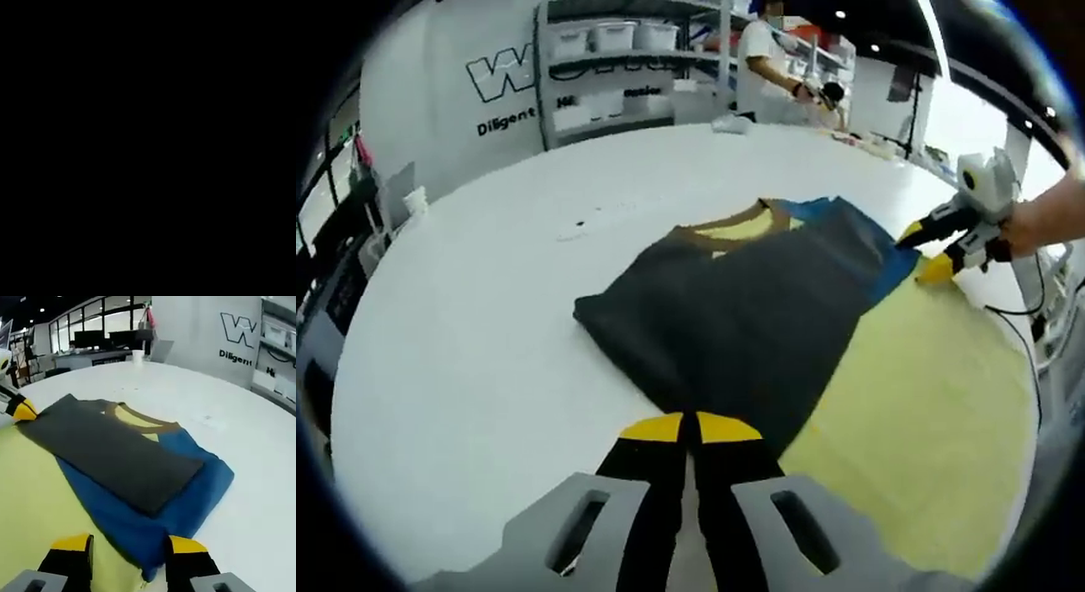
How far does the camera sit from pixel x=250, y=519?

About 133 mm

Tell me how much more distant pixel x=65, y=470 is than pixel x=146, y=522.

About 41 mm

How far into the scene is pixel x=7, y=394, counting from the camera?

About 214 mm

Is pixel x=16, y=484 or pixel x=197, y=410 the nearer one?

Pixel x=16, y=484

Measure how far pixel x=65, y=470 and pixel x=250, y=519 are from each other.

About 212 mm

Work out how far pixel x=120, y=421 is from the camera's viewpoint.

About 256 mm

